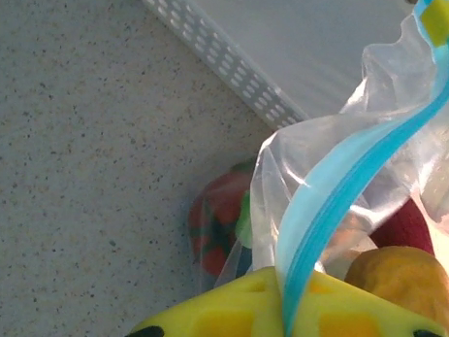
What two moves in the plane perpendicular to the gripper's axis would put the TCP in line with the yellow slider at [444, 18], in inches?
It's 1.6 in to the right and 2.3 in up.
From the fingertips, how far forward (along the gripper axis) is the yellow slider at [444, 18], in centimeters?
Approx. 3.8 cm.
